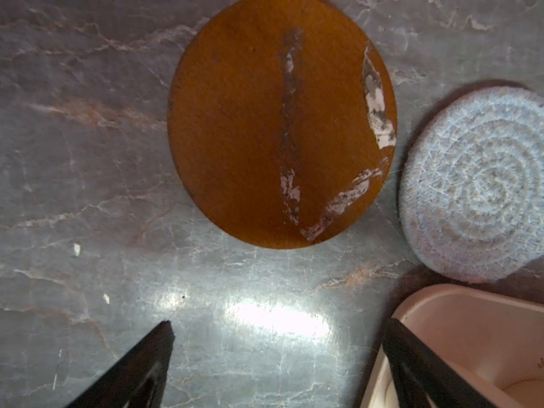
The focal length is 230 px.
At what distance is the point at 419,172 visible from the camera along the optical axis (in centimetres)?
12.7

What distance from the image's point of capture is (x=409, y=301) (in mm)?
130

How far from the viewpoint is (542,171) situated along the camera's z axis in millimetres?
131

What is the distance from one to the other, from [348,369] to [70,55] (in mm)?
221

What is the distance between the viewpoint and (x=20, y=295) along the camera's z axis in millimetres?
125

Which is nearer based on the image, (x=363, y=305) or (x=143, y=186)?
(x=143, y=186)

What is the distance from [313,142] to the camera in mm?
112

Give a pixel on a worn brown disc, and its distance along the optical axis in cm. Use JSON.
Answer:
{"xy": [281, 123], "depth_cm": 10.9}

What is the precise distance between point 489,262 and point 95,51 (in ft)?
0.789

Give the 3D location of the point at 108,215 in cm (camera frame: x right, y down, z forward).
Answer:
(-8.5, 0.6, 12.1)

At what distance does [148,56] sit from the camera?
0.109m

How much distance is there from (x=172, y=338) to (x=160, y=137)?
0.087 metres

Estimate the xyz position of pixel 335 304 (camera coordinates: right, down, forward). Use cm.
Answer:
(3.8, 5.7, 13.9)

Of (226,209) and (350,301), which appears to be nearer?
(226,209)

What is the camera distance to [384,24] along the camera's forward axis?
0.372 feet

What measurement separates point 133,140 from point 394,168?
0.139m

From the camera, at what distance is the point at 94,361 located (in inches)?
5.31
